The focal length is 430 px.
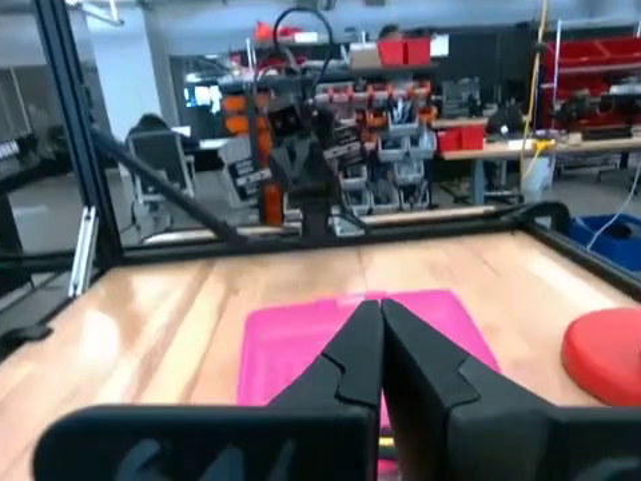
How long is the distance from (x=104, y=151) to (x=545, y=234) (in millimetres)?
706

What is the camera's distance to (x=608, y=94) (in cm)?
320.5

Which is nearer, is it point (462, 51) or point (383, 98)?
point (383, 98)

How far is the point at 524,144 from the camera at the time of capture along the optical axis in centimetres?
213.4

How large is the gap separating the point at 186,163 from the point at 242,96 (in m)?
1.20

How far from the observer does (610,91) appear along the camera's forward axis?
344.6cm

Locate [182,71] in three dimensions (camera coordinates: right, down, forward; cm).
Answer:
(-137.3, -168.1, 436.5)

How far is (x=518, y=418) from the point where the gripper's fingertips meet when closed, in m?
0.07

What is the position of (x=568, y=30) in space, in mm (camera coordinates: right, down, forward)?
(2215, -1881, 3776)

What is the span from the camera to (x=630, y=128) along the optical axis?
2376 mm

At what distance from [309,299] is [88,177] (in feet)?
1.36

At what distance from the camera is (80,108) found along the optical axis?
0.67m

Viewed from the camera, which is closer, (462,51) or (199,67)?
(462,51)

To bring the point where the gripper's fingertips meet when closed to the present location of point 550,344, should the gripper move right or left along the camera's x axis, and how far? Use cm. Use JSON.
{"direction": "right", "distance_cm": 21.1}

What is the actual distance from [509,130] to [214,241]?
2165 mm

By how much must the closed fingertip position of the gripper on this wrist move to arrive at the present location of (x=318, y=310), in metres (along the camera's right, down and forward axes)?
(-0.017, 0.060, 0.385)

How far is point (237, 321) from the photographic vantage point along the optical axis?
1.698ft

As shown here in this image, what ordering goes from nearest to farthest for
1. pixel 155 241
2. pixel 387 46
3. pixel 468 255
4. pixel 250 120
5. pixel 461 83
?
pixel 468 255
pixel 155 241
pixel 387 46
pixel 250 120
pixel 461 83

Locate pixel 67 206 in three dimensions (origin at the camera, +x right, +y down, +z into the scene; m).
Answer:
(-2.129, -0.286, 3.717)

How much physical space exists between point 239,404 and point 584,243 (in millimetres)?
2519

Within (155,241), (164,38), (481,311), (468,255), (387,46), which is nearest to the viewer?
(481,311)

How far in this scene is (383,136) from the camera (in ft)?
6.96

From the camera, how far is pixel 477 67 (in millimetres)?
3609

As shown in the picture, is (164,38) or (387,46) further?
(164,38)

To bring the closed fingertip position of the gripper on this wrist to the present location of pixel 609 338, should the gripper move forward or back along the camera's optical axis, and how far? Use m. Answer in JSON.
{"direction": "forward", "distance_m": 0.259}

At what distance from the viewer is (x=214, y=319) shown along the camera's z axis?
526 mm

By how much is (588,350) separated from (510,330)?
0.09 meters
